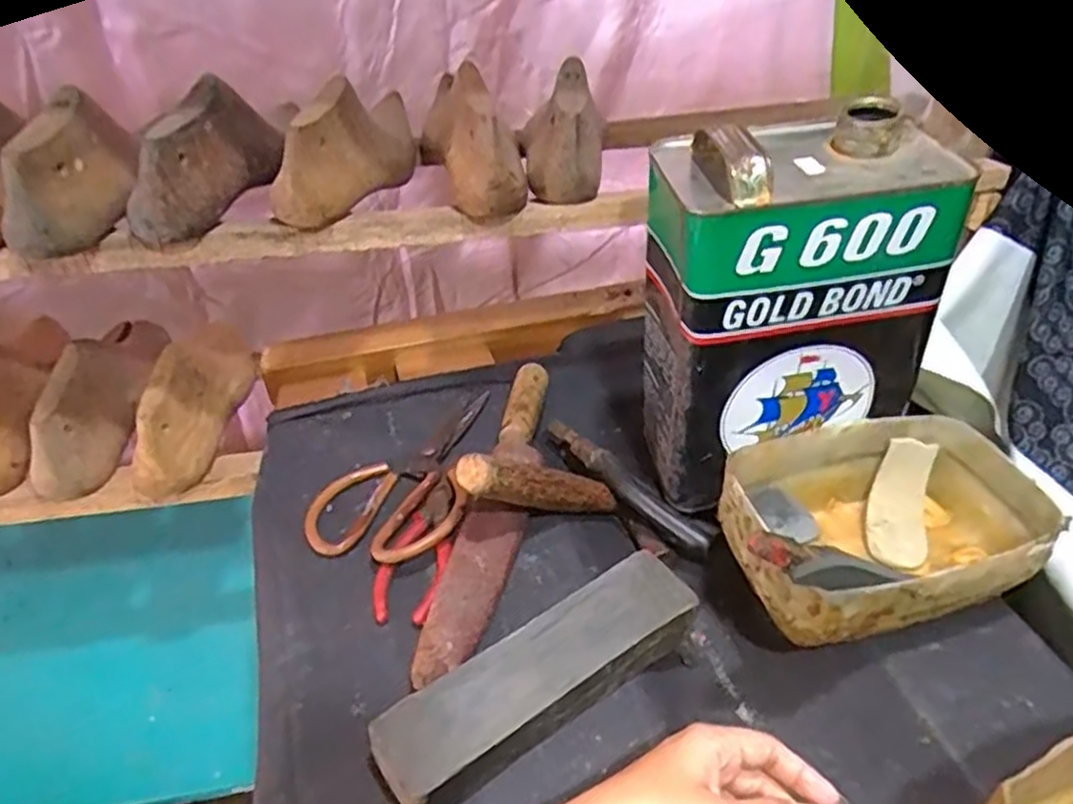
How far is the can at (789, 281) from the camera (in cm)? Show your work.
Endpoints: (712, 128), (712, 509)
Real size ≈ 25.4 cm
Size in the image = 509 − 128 = 381 px
Focal length ≈ 760 px
Depth = focal length × real size ÷ size in the image = 760 × 25.4 ÷ 381 = 50.7 cm
